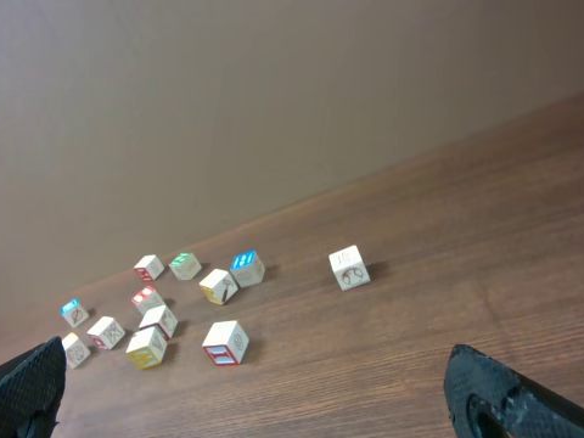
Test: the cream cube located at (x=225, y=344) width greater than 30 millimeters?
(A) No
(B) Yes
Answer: B
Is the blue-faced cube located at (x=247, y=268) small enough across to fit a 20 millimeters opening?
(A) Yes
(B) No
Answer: B
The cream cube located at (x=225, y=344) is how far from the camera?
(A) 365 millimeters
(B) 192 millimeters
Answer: A
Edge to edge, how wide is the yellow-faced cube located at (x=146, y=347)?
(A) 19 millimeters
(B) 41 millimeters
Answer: B
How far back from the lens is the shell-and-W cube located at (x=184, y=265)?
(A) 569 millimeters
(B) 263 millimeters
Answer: A
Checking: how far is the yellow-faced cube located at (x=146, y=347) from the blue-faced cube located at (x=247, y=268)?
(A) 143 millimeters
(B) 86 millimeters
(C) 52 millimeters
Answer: A
